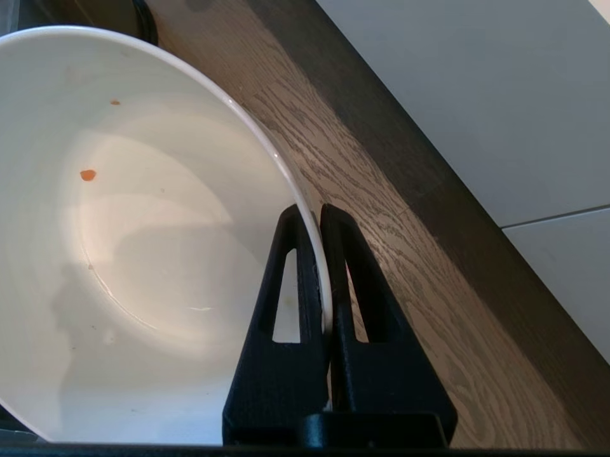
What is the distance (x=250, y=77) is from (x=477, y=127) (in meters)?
0.394

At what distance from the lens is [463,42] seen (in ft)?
1.351

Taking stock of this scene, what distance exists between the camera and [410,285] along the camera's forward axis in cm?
67.5

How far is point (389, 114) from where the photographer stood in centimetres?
70.9

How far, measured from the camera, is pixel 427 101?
0.530 m

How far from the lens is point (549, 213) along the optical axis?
46.9cm

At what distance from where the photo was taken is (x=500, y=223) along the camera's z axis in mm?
568

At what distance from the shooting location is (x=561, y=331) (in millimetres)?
683

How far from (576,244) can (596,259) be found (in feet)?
0.077

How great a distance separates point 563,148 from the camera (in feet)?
1.288

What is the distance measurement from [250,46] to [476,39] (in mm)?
427

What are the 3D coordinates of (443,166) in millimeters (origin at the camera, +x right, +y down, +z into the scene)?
(229, -103, 702)

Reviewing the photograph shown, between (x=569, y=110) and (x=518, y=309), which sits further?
(x=518, y=309)

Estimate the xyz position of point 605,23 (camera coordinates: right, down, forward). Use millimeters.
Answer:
(206, -141, 293)

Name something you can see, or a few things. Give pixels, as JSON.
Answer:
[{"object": "plain round white deep-sided dish", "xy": [85, 228]}]

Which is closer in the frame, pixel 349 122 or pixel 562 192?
pixel 562 192

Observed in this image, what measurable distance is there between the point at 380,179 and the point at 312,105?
170 mm

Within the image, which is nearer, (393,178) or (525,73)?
(525,73)
